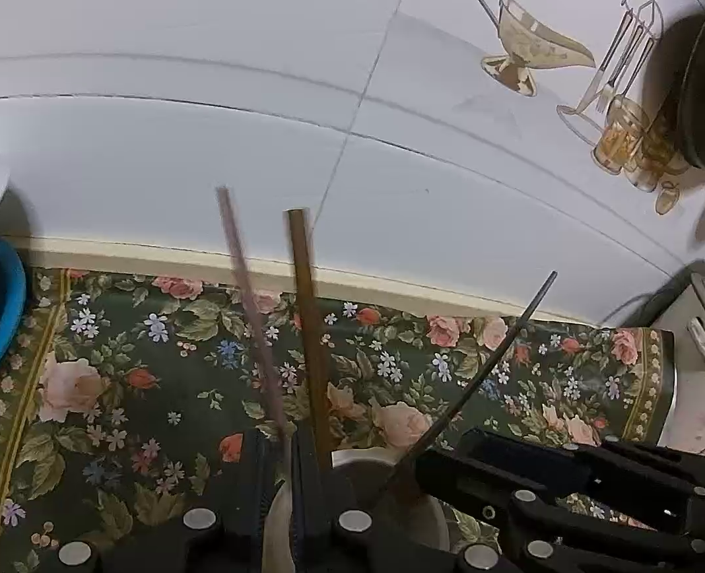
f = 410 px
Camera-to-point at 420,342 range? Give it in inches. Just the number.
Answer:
15.8
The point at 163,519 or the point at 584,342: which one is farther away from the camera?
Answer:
point at 584,342
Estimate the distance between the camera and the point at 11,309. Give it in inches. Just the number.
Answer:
7.8
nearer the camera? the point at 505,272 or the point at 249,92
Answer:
point at 249,92
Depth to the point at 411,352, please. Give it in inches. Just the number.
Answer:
15.0
